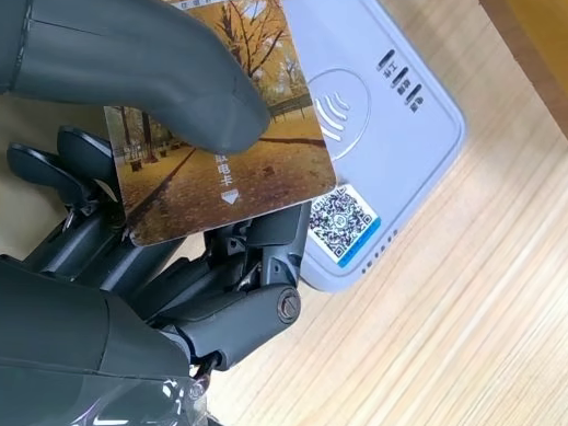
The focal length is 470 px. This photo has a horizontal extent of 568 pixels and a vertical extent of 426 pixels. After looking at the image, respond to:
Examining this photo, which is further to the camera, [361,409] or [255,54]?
[361,409]

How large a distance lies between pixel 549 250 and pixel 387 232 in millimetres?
132

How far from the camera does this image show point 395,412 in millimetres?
242

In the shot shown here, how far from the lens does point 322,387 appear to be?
22.4 cm

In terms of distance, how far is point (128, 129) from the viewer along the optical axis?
124 millimetres

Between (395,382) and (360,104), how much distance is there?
14.4 cm

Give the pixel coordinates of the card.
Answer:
[257,165]

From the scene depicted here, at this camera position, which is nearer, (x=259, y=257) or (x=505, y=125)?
(x=259, y=257)

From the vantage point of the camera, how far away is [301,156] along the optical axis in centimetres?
12.7

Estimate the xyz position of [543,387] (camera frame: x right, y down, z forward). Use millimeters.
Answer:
(146, 98, 276)

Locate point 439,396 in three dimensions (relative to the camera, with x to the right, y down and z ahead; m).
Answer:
(0.080, 0.095, 0.251)

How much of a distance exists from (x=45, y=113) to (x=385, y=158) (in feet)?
0.416

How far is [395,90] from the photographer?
17.4 cm

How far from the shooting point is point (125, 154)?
124mm

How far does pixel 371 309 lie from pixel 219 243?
0.112 metres

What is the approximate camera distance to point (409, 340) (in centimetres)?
23.8

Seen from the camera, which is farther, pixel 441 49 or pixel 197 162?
pixel 441 49

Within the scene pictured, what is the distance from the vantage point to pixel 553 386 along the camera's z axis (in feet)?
0.916
